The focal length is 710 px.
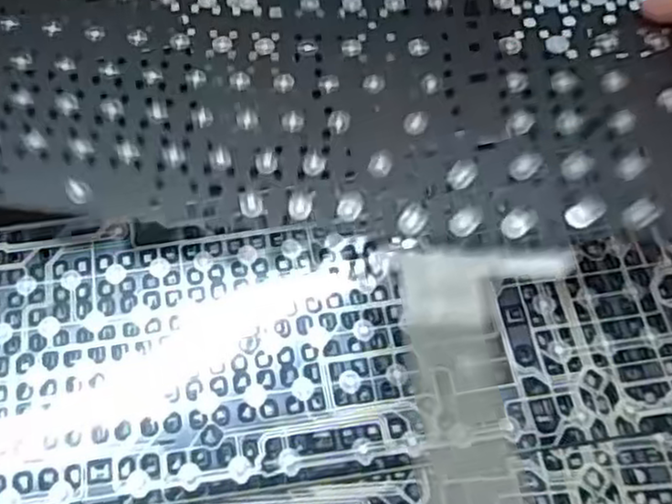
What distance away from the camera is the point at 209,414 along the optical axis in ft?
0.94

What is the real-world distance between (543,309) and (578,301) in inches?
0.60

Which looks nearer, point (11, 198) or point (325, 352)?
point (11, 198)

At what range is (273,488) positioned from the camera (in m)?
0.28

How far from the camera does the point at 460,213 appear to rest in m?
0.28

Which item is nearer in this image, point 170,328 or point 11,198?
point 11,198

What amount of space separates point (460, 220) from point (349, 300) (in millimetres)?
59

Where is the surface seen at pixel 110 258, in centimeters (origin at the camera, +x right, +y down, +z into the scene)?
(-9.8, 0.3, 30.1)

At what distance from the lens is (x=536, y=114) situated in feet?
0.94

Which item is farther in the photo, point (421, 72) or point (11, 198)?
point (421, 72)

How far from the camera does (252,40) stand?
0.992ft

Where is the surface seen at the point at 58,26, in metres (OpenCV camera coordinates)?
(-0.123, -0.100, 0.291)

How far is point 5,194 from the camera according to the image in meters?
0.26

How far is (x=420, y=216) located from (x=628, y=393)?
0.11 m

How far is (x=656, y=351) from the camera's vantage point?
31.2 centimetres

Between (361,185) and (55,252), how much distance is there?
0.444 ft

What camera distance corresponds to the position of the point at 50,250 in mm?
299

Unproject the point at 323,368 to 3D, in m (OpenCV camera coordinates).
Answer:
(-0.007, 0.045, 0.296)

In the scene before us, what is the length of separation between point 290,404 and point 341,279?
0.176 ft

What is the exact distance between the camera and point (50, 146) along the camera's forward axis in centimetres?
27.3
